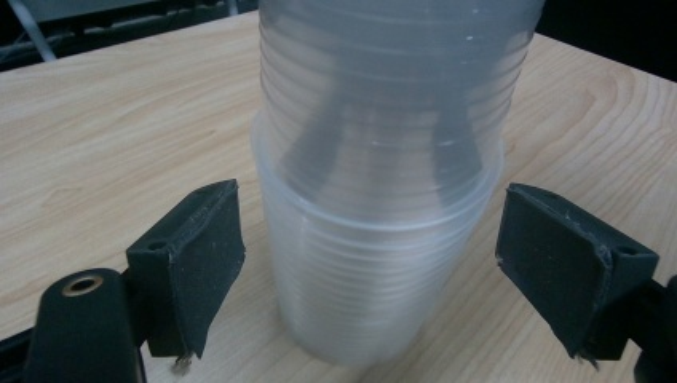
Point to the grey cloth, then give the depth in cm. grey cloth not found
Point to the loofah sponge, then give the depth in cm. not in this picture
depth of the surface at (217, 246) around 8.3 cm
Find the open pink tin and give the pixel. not in this picture
